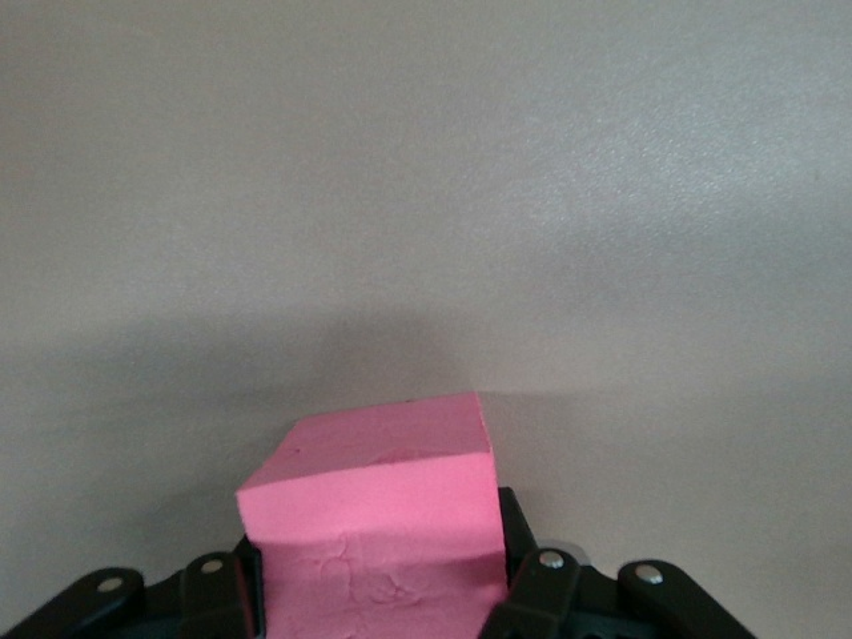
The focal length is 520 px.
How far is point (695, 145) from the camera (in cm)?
15.9
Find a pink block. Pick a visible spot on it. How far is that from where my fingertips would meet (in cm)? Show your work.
Where the fingertips would meet: pixel (395, 509), depth ≈ 16.4 cm
Pink block: pixel (370, 511), depth ≈ 11.4 cm
Forward = object depth − fingertip depth = 11.4 − 16.4 = -5.0 cm
Right of the fingertips ≈ -0.2 cm
Down from the fingertips ≈ -1.8 cm
Total distance = √(forward² + right² + down²) = √((-5.0)² + (-0.2)² + (-1.8)²) = 5.3 cm
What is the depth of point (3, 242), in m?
0.17
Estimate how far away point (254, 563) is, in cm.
11.8
